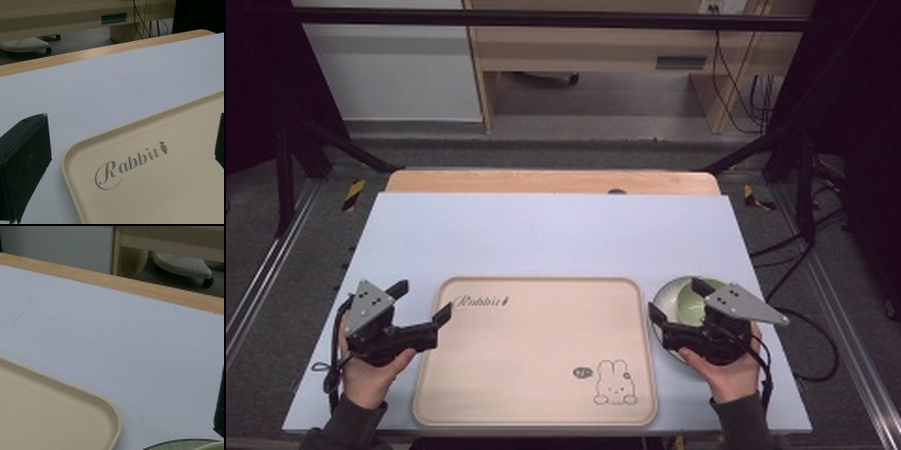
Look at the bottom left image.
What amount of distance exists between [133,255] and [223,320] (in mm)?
1403

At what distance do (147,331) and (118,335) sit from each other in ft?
0.125

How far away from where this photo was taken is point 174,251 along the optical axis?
1.442 m

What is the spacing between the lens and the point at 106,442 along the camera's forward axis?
237mm

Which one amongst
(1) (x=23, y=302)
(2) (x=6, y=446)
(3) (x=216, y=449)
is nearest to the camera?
(3) (x=216, y=449)

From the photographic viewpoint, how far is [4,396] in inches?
10.64

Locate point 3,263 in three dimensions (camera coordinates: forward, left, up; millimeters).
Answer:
(605, 229, 157)

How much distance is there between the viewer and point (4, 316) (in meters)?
0.394

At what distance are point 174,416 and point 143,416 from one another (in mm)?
28

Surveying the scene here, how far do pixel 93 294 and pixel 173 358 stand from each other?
0.178 meters

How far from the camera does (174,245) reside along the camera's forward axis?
143.0 centimetres

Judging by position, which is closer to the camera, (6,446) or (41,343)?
(6,446)

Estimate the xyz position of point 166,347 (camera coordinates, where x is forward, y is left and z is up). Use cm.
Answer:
(35.8, -6.2, -1.2)

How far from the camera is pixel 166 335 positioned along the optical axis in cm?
37.9

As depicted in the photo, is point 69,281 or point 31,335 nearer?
point 31,335

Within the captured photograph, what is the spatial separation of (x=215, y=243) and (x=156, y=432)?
4.158 feet

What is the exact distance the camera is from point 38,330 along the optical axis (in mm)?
371

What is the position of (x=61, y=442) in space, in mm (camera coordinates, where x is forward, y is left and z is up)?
(234, 41, -86)

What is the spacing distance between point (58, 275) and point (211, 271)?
1.455m

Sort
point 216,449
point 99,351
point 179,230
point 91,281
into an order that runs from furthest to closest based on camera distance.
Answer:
point 179,230 > point 91,281 > point 99,351 > point 216,449

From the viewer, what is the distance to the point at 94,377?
0.999ft

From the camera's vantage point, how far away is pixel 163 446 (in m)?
0.208
